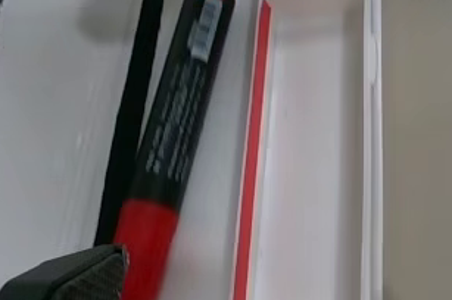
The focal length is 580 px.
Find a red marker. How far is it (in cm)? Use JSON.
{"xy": [150, 208], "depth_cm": 15.5}
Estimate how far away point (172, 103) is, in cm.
16.9
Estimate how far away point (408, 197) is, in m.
0.162
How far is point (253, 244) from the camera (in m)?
0.161
